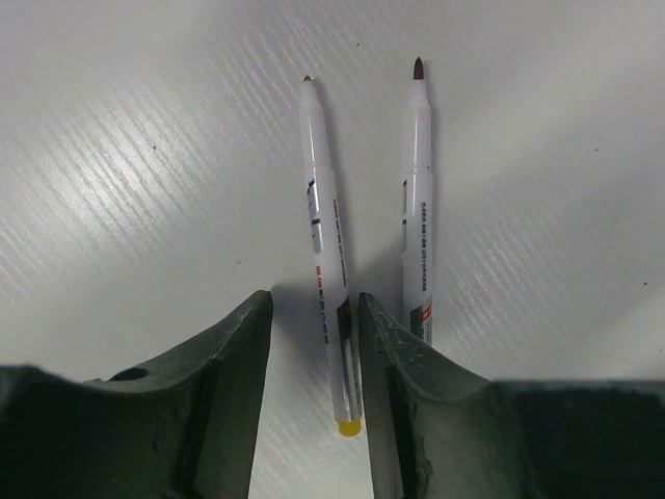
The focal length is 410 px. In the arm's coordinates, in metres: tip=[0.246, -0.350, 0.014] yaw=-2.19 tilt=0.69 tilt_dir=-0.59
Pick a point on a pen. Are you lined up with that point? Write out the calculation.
Pen: at (319, 179)
Going straight down, the gripper lands at: (334, 303)
Gap right in the image ≈ -0.005 m
Gap up in the image ≈ 0.045 m
Image right, in the arm's axes = (cos(yaw), sin(yaw)) = (cos(-2.19), sin(-2.19)) = (-0.580, -0.814)
Image up, in the arm's axes = (-sin(yaw), cos(yaw)) = (0.814, -0.580)
Move = gap right · image right + gap up · image up = -0.005 · (-0.580, -0.814) + 0.045 · (0.814, -0.580) = (0.040, -0.022) m
New position = tip + move = (0.246, -0.350) + (0.040, -0.022) = (0.286, -0.372) m
Length of the move = √(0.040² + (-0.022)²) = 0.046 m
Lined up (within 0.02 m)? 0.046 ≥ 0.02, so no
